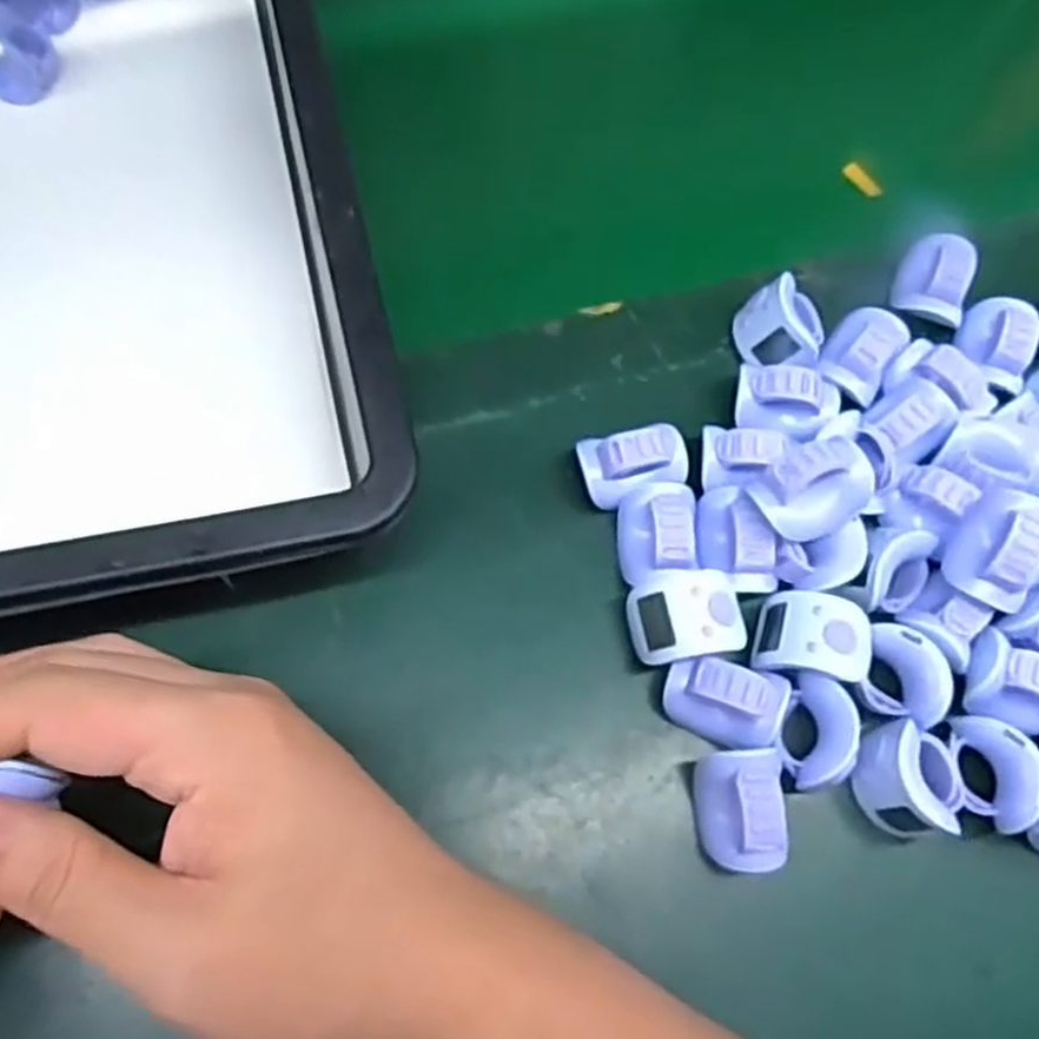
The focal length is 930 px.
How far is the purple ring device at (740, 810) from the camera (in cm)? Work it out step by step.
Endpoints: (742, 750), (742, 874)
Actual size ~ 4.4 cm
Apparent size = 874 - 750 = 124 px
Distance from the camera = focal length * actual size / apparent size = 930 * 4.4 / 124 = 33.0 cm
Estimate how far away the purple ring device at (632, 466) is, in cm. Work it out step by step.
Endpoints: (583, 478), (688, 453)
Actual size ~ 4.3 cm
Apparent size = sqrt((688 - 583)**2 + (478 - 453)**2) = 108 px
Distance from the camera = focal length * actual size / apparent size = 930 * 4.3 / 108 = 37.0 cm
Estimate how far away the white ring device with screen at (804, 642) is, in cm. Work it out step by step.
Endpoints: (753, 639), (872, 639)
Actual size ~ 4.4 cm
Apparent size = 872 - 753 = 119 px
Distance from the camera = focal length * actual size / apparent size = 930 * 4.4 / 119 = 34.4 cm
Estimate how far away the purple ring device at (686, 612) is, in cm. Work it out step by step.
Endpoints: (626, 619), (744, 619)
Actual size ~ 4.5 cm
Apparent size = 744 - 626 = 118 px
Distance from the camera = focal length * actual size / apparent size = 930 * 4.5 / 118 = 35.5 cm
